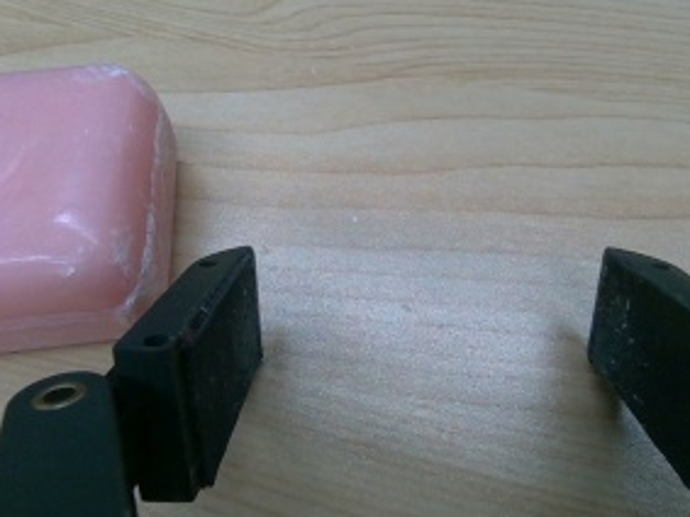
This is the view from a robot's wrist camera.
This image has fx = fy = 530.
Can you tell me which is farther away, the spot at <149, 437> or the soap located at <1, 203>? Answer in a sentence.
Of the spot at <149, 437> and the soap located at <1, 203>, the camera is farther from the soap located at <1, 203>.
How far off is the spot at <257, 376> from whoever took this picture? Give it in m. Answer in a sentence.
Seen from the camera, the spot at <257, 376> lies at a depth of 0.104 m.
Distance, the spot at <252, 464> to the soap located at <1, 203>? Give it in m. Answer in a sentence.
distance from the spot at <252, 464> to the soap located at <1, 203> is roughly 0.062 m
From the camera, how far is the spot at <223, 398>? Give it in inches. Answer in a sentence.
From the lens, the spot at <223, 398> is about 3.0 in away.
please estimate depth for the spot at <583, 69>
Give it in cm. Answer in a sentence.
The distance between the lens and the spot at <583, 69> is 14.2 cm.
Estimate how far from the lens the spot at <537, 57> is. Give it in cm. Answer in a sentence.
Along the camera's viewing axis, the spot at <537, 57> is 14.5 cm out.
